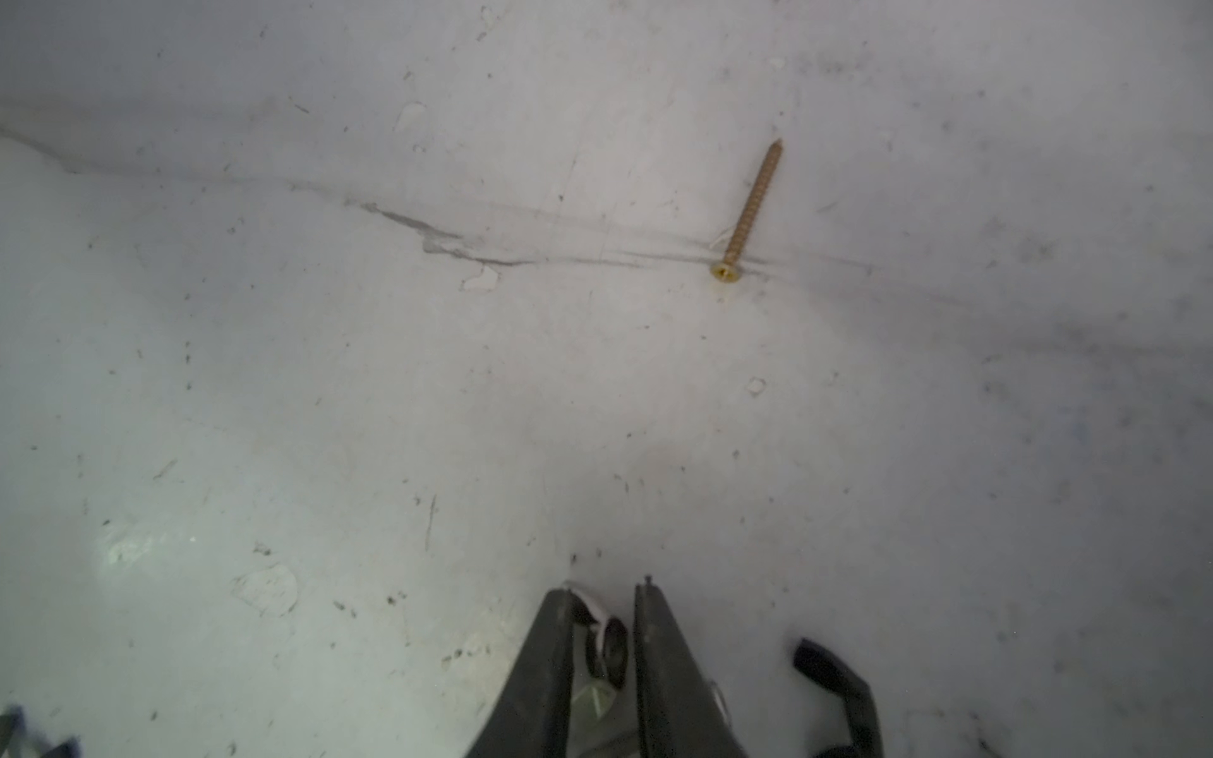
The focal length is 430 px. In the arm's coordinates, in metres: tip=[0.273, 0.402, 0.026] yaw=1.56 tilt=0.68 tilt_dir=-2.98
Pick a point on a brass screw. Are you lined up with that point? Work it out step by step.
Brass screw: at (726, 272)
Spot straight below the gripper: (597, 602)
Offset right in the picture: about 0.032 m
Offset up in the picture: about 0.073 m
Picture right, in the arm's axes = (cos(yaw), sin(yaw)) = (cos(1.56), sin(1.56)) = (0.011, 1.000)
Picture up, in the arm's axes = (-sin(yaw), cos(yaw)) = (-1.000, 0.011)
Move = offset right * picture right + offset up * picture up = 0.032 * (0.011, 1.000) + 0.073 * (-1.000, 0.011) = (-0.073, 0.033) m
Target = tip + move = (0.273, 0.402) + (-0.073, 0.033) = (0.200, 0.435) m
Length of the move = sqrt((-0.073)^2 + 0.033^2) = 0.080 m
Lined up (within 0.02 m)? 0.080 >= 0.02, so no
